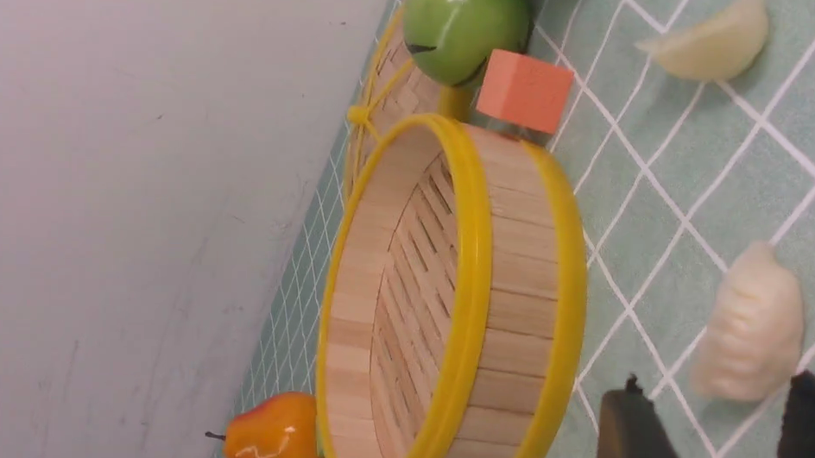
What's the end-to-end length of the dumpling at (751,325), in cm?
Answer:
4.9 cm
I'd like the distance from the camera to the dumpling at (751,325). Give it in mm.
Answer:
257 mm
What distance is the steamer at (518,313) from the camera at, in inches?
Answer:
14.3 in
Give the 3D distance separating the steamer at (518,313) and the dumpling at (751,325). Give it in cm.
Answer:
12.3 cm
